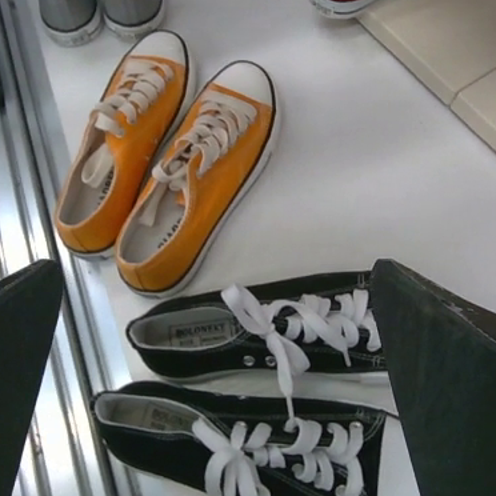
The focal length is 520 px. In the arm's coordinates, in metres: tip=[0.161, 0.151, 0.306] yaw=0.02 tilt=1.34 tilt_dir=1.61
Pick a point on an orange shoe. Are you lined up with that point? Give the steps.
Orange shoe: at (220, 151)
Going straight down, the gripper lands at: (235, 394)
Gap right in the image ≈ -0.012 m
Gap up in the image ≈ 0.190 m
Image right, in the arm's axes = (cos(yaw), sin(yaw)) = (cos(0.02), sin(0.02)) = (1.000, 0.020)
Image up, in the arm's axes = (-sin(yaw), cos(yaw)) = (-0.020, 1.000)
Move = gap right × image right + gap up × image up = -0.012 × (1.000, 0.020) + 0.190 × (-0.020, 1.000) = (-0.016, 0.190) m
Target = tip + move = (0.161, 0.151) + (-0.016, 0.190) = (0.145, 0.341) m
Distance to move = √((-0.016)² + 0.190²) = 0.191 m
Lined up (within 0.02 m)? 0.191 ≥ 0.02, so no
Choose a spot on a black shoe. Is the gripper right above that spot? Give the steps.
Black shoe: at (306, 324)
Going straight down, the gripper lands at: (235, 394)
Gap right in the image ≈ 0.049 m
Gap up in the image ≈ 0.036 m
Image right, in the arm's axes = (cos(yaw), sin(yaw)) = (cos(0.02), sin(0.02)) = (1.000, 0.020)
Image up, in the arm's axes = (-sin(yaw), cos(yaw)) = (-0.020, 1.000)
Move = gap right × image right + gap up × image up = 0.049 × (1.000, 0.020) + 0.036 × (-0.020, 1.000) = (0.048, 0.037) m
Target = tip + move = (0.161, 0.151) + (0.048, 0.037) = (0.209, 0.188) m
Distance to move = √(0.048² + 0.037²) = 0.061 m
Lined up (within 0.02 m)? 0.061 ≥ 0.02, so no
